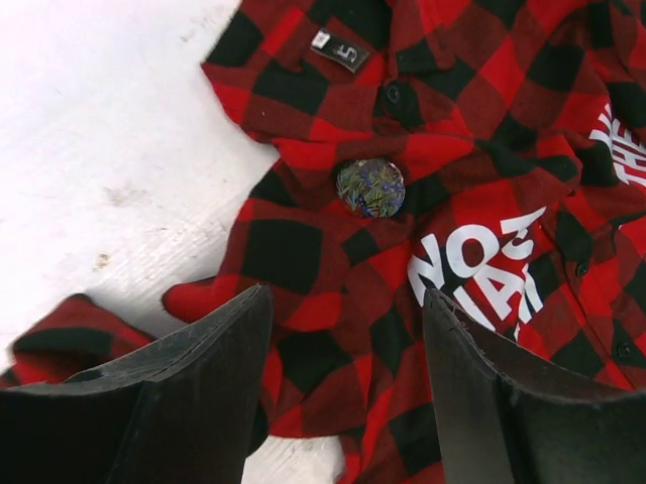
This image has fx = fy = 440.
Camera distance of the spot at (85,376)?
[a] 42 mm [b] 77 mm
b
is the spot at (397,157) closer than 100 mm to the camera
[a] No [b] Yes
a
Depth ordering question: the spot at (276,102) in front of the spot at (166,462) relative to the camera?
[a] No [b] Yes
a
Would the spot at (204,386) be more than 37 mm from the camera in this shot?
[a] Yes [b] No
a
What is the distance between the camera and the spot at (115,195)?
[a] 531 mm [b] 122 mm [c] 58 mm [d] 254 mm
d
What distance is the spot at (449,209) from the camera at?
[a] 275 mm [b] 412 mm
a
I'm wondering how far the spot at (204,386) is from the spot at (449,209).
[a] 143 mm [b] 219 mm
b
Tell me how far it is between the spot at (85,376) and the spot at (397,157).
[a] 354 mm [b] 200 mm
b
